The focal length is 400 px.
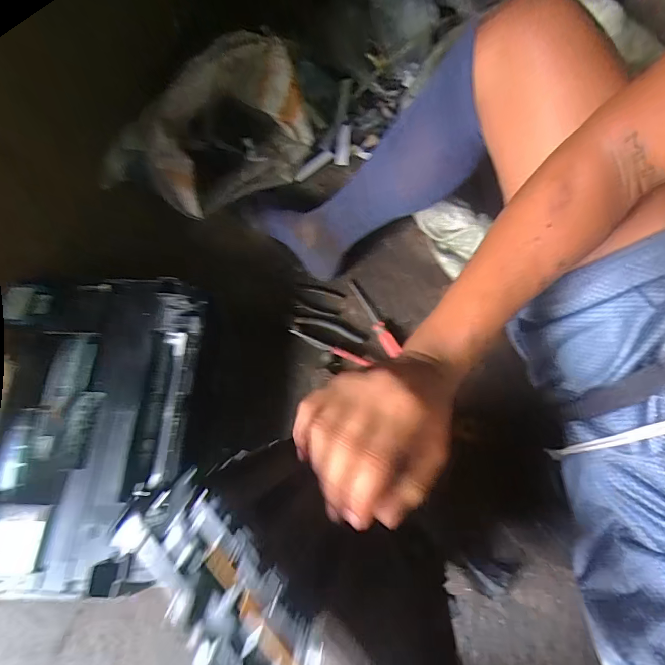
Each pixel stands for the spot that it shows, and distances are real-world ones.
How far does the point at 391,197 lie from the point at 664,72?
343 mm

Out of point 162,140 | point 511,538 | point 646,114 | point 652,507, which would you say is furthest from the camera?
point 162,140

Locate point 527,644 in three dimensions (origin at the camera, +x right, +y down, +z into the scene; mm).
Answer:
(267, 427, 549)

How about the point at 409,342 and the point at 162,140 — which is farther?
the point at 162,140

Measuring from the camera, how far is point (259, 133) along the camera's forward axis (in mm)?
884

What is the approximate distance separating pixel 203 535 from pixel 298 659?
78 millimetres

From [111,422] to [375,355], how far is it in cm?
42.1

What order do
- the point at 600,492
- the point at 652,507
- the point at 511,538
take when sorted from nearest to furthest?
1. the point at 652,507
2. the point at 600,492
3. the point at 511,538

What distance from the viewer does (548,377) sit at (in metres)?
0.462

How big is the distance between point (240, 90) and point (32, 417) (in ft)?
2.211

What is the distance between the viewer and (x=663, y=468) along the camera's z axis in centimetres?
34.9

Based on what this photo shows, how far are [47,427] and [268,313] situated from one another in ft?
1.271

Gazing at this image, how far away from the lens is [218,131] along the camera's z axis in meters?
0.878

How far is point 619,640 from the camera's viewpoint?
344 millimetres

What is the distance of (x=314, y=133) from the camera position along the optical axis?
2.857 feet

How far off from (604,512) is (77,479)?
63.1cm

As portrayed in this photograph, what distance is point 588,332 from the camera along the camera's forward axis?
0.403 metres

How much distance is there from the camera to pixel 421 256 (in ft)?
2.564

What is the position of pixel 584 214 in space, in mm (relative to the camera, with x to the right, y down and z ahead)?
(190, -89, 303)

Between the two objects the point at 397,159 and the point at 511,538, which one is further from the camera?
the point at 511,538

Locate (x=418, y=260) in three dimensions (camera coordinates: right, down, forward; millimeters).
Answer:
(167, -139, 780)

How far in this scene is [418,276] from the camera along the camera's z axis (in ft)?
2.522

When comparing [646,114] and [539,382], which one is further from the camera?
[539,382]
